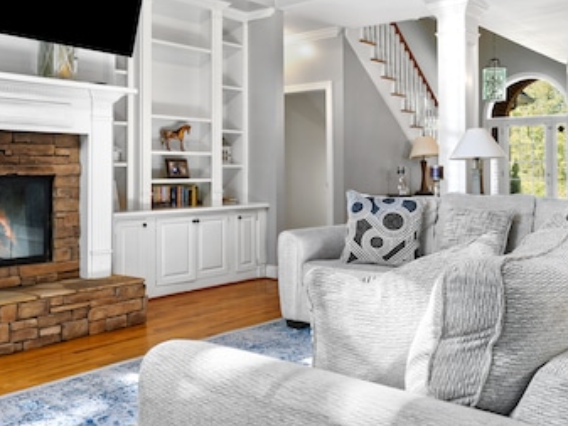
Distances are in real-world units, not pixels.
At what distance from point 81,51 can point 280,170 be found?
2182 millimetres

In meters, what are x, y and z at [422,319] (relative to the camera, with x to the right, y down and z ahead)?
(0.26, 0.20, 1.21)

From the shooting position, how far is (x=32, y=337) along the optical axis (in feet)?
12.2

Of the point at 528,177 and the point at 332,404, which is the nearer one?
the point at 332,404

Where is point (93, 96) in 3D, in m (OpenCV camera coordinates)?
(-1.30, -0.80, 4.41)

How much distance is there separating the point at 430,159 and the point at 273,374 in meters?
7.52

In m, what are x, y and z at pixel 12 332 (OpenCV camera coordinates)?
(-1.50, 0.66, 3.64)

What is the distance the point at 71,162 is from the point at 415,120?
504cm

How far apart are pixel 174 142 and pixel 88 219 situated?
1445 mm

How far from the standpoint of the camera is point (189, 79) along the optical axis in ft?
19.2

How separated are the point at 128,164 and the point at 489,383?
445cm

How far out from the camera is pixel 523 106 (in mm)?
9955

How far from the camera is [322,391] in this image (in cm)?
109

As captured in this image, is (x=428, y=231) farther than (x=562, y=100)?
No

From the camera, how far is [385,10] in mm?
6087

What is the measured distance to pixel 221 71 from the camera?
5.94 metres

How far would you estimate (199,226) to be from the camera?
552cm

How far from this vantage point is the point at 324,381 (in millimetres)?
1129

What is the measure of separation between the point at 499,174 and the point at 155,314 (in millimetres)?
6867

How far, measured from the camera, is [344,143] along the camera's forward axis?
7.14 meters

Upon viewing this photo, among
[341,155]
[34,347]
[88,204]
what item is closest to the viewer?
[34,347]

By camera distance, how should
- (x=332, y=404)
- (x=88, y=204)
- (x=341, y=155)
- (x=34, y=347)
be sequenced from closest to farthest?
(x=332, y=404)
(x=34, y=347)
(x=88, y=204)
(x=341, y=155)
